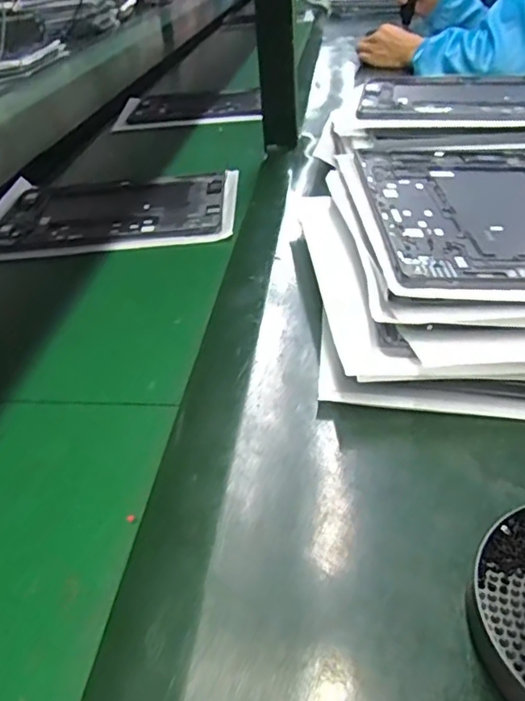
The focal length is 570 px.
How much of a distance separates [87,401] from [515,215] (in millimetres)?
351

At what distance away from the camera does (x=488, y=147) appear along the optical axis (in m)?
0.570

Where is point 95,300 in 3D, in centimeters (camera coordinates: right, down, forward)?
(-15.6, -4.7, 52.6)

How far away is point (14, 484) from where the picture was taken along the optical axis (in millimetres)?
329

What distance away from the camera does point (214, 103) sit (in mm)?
984

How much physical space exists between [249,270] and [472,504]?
27.3 cm

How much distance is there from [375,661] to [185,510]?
119mm

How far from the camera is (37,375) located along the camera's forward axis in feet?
1.404

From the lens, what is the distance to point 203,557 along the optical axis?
0.884ft

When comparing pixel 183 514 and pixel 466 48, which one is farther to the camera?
pixel 466 48

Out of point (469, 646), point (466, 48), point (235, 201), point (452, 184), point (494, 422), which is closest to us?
point (469, 646)

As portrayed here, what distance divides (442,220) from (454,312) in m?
0.115

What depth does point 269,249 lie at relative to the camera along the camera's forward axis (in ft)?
1.710

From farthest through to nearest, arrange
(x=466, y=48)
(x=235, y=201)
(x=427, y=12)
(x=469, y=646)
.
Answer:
(x=427, y=12) > (x=466, y=48) > (x=235, y=201) > (x=469, y=646)

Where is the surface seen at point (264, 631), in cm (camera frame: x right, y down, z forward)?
(0.1, 12.2, 24.0)

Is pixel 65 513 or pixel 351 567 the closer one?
pixel 351 567

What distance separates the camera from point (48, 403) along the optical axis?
1.272ft

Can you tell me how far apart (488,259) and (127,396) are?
26.3cm

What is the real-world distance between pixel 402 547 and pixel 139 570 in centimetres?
13.1

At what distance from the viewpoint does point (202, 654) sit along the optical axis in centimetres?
23.1

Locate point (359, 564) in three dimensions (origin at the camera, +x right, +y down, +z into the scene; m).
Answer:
(0.047, 0.103, 0.269)

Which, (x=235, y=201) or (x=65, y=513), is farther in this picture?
(x=235, y=201)

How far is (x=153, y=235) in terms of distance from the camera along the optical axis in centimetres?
58.7
